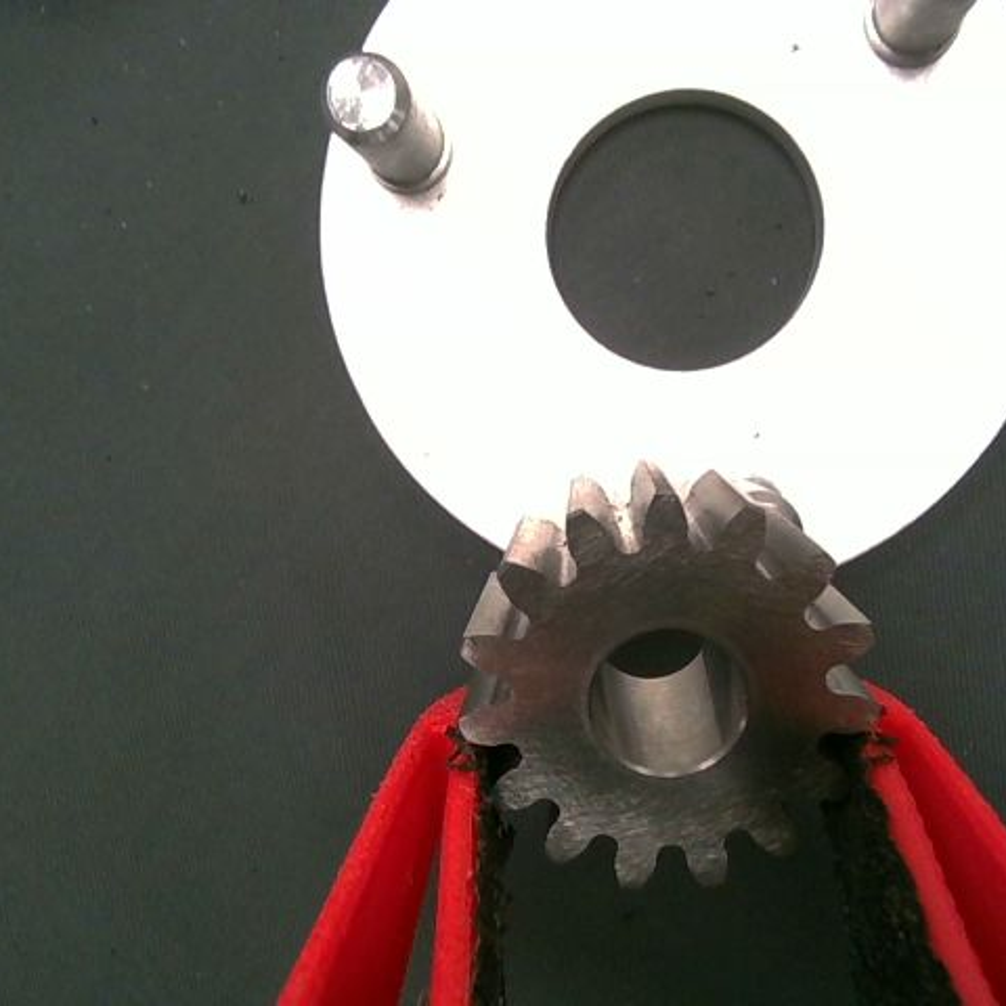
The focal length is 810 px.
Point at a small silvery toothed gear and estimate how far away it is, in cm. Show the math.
Location: (667, 692)
Opposite edges: (537, 519), (792, 841)
Span in pixels = sqrt((792 - 537)^2 + (841 - 519)^2) = 411 px
Actual span: about 4.3 cm
Depth = focal length * actual span / span in pixels = 810 * 4.3 / 411 = 8.5 cm
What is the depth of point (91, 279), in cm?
16.4
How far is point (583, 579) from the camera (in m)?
0.074
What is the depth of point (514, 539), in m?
0.084
